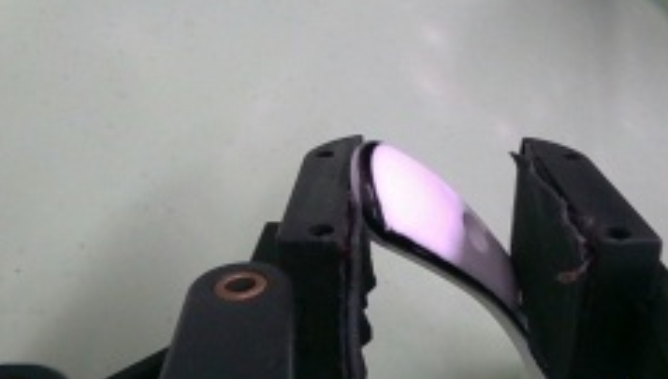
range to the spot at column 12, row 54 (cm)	14.2
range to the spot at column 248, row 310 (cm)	6.8
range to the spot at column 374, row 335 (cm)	14.8
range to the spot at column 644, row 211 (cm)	22.4
